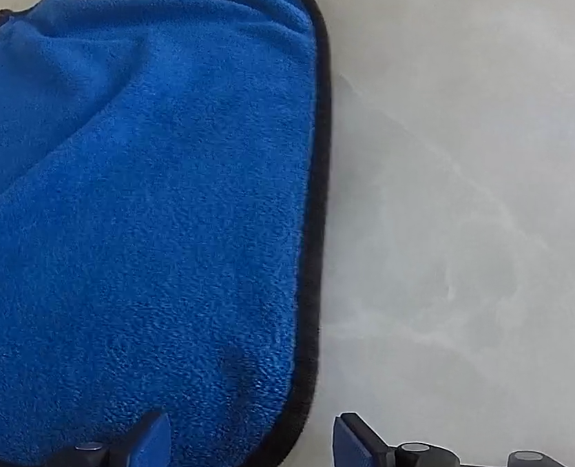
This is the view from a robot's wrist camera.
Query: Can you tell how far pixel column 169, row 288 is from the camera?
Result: That's 6.6 inches.
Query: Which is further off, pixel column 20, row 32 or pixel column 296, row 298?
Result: My answer is pixel column 20, row 32.
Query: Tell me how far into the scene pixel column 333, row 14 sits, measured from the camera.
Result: Close to 11.6 inches.
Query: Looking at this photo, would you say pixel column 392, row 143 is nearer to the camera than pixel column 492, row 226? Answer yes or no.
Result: no
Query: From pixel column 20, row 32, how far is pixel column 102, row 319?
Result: Around 10.3 inches, point to point.
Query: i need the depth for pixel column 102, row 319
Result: Depth: 6.4 inches.
